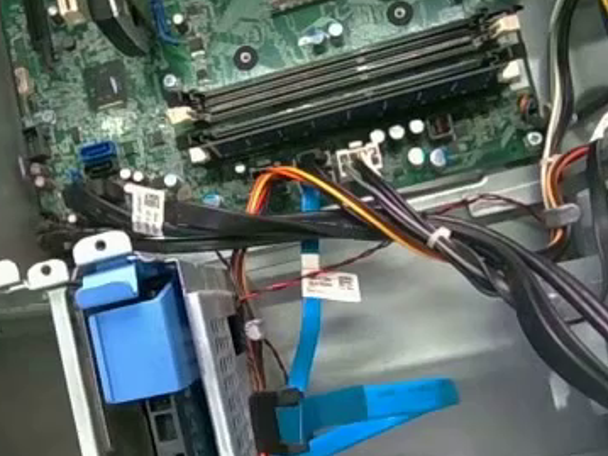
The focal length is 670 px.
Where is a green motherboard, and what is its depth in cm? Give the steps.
Pixel: (273, 38)
Edge pixels: (9, 46), (516, 7)
Apparent span = √((516 − 9)² + (46 − 7)²) = 508 px
Real span ≈ 25.0 cm
Distance from the camera = focal length × real span ÷ apparent span = 670 × 25.0 ÷ 508 = 33.0 cm
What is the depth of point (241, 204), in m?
0.328
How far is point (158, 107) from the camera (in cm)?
33.7
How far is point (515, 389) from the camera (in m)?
0.321
